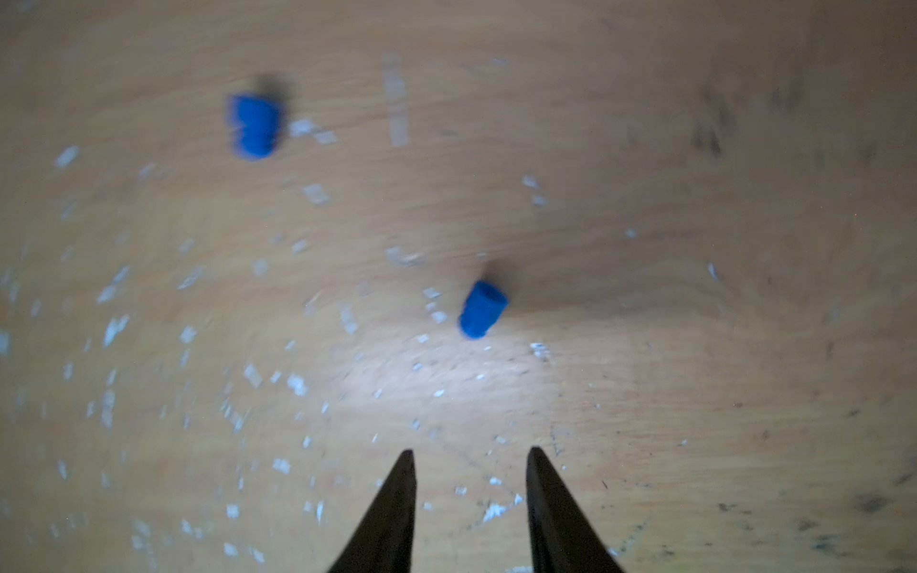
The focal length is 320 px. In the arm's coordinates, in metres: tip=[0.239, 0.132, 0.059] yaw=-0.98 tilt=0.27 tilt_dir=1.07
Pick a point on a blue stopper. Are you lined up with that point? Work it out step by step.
Blue stopper: pixel (485, 303)
Spot straight below the gripper: (480, 375)
Offset right in the image ≈ 0.002 m
Offset up in the image ≈ 0.036 m
Image right, in the arm's axes = (cos(yaw), sin(yaw)) = (cos(-0.98), sin(-0.98)) = (0.557, -0.830)
Image up, in the arm's axes = (-sin(yaw), cos(yaw)) = (0.830, 0.557)
Move = offset right × image right + offset up × image up = 0.002 × (0.557, -0.830) + 0.036 × (0.830, 0.557) = (0.031, 0.018) m
New position = tip + move = (0.239, 0.132) + (0.031, 0.018) = (0.270, 0.150) m
Distance to move = √(0.031² + 0.018²) = 0.036 m
Lined up (within 0.02 m)? 0.036 ≥ 0.02, so no
